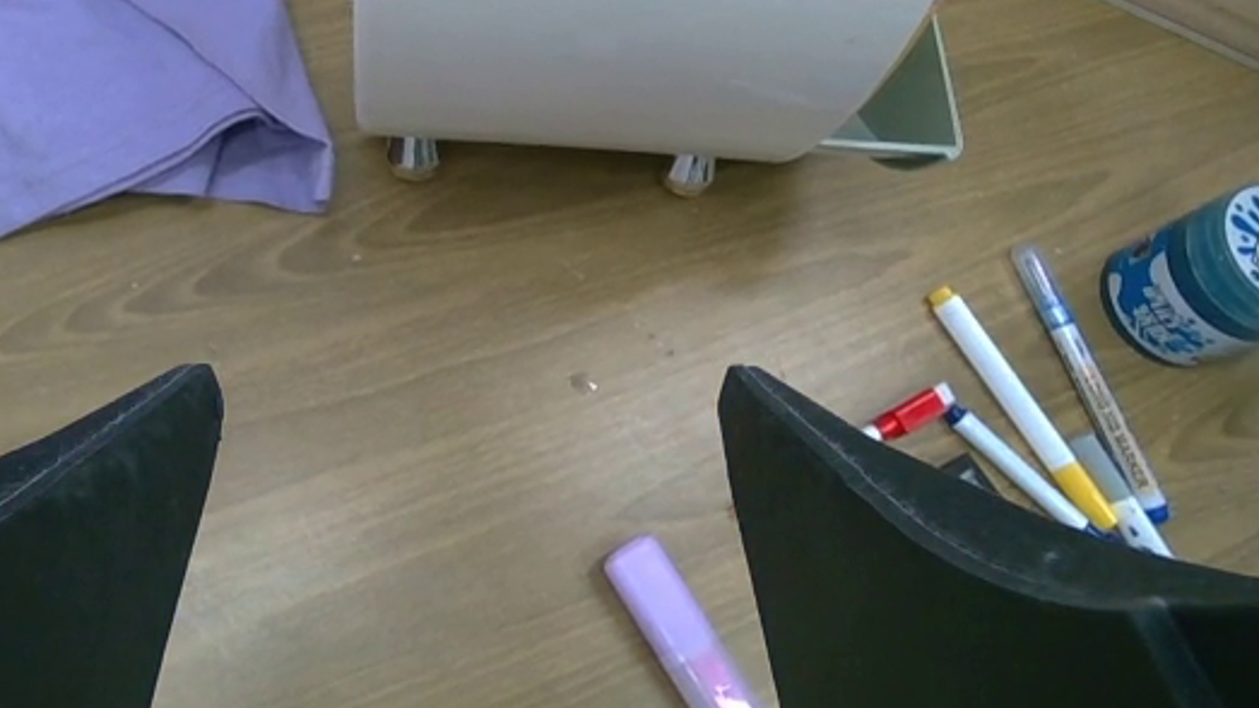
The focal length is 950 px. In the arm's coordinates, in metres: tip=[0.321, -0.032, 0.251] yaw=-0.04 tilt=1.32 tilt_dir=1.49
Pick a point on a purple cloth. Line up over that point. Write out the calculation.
Purple cloth: pixel (32, 30)
Where the gripper would land: (401, 576)
Error right in the picture ≈ -0.161 m
Error up in the picture ≈ 0.205 m
Picture right, in the arm's axes = (cos(yaw), sin(yaw)) = (cos(-0.04), sin(-0.04)) = (0.999, -0.040)
Picture up, in the arm's axes = (-sin(yaw), cos(yaw)) = (0.040, 0.999)
Move = error right * picture right + error up * picture up = -0.161 * (0.999, -0.040) + 0.205 * (0.040, 0.999) = (-0.153, 0.211) m
Goal = tip + move = (0.321, -0.032) + (-0.153, 0.211) = (0.168, 0.179) m
Distance to move = sqrt((-0.153)^2 + 0.211^2) = 0.261 m
Already lined up (within 0.02 m)? 0.261 >= 0.02, so no
